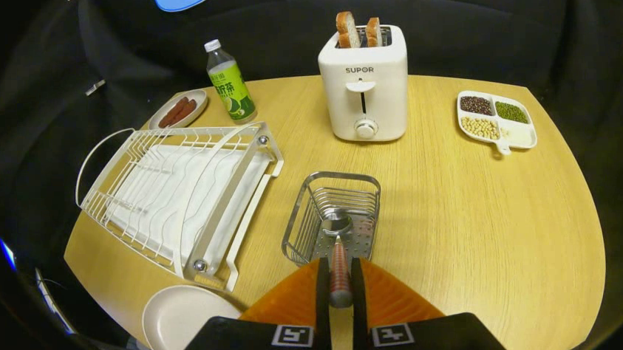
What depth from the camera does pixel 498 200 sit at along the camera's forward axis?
24.1 cm

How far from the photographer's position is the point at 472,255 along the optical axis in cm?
21.1

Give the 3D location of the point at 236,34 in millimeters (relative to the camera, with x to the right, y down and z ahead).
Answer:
(-239, -467, 575)

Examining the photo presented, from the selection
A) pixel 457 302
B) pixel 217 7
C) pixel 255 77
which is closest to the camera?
pixel 457 302

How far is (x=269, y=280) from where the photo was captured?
257 millimetres

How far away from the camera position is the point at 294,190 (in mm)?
340

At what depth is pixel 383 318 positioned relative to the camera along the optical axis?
0.253ft

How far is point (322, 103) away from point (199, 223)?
34.3 centimetres

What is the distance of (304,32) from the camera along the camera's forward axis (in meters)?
0.55

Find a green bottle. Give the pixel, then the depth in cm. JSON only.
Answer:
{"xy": [230, 84], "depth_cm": 41.7}

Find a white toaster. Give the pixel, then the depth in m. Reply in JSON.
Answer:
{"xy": [363, 84], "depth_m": 0.274}

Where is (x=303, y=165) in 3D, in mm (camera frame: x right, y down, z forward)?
(-13, -17, 370)

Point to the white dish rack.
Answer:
(182, 201)

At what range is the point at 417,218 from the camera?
0.861ft

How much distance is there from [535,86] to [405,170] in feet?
2.21

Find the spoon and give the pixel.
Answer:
(338, 253)

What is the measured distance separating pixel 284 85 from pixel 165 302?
1.907 feet

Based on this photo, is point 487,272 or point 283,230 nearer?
point 487,272

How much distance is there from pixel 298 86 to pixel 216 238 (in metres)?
0.44

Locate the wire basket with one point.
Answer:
(332, 216)

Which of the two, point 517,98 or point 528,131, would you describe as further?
point 517,98

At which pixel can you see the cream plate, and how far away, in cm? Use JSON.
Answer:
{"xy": [183, 319], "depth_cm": 23.2}

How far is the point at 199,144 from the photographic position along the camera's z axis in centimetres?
46.2
